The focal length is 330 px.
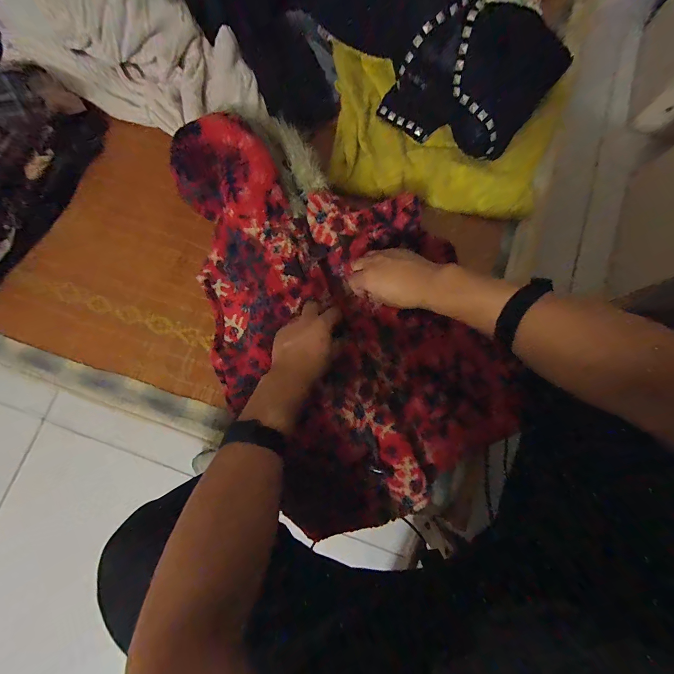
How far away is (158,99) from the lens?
60.5 cm

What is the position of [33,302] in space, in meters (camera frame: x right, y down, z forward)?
(-0.516, -0.058, 0.554)

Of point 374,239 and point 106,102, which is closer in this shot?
point 374,239

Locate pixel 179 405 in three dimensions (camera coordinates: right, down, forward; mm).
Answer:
(-257, 112, 532)

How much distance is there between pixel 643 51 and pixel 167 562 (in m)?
2.055

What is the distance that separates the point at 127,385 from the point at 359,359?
1.267 ft

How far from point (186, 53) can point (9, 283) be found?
51.0 cm

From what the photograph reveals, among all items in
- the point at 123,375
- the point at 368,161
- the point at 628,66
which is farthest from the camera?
the point at 628,66

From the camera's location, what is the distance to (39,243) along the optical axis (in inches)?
22.45

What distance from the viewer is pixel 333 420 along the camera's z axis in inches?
19.95

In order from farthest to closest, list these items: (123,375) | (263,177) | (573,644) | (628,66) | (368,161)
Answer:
(628,66), (368,161), (123,375), (263,177), (573,644)

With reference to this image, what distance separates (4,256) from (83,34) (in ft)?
1.305

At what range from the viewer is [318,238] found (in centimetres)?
50.4

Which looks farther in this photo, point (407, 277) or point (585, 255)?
point (585, 255)

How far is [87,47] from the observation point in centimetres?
56.4

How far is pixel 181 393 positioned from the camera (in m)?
0.538

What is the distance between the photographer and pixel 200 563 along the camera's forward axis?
265mm

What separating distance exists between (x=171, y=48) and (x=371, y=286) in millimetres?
571

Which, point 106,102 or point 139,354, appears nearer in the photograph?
point 139,354

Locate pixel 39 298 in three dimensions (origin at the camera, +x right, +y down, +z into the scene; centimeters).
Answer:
(-50.7, -6.6, 55.6)

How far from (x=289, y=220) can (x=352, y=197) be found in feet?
0.546

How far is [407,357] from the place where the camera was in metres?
0.521

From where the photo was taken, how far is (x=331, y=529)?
1.644ft
